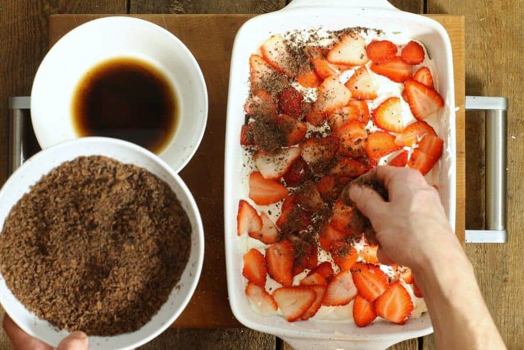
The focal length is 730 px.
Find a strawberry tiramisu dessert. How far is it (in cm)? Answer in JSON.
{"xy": [314, 163], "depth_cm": 71.6}
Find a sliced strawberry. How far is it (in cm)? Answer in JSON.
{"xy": [280, 262], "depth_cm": 71.3}
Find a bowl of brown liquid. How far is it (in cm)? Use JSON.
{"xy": [121, 88], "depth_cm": 72.9}
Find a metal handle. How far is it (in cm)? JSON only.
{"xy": [492, 168], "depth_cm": 78.1}
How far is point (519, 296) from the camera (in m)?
0.835
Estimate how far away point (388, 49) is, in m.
0.731
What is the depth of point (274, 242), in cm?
72.1
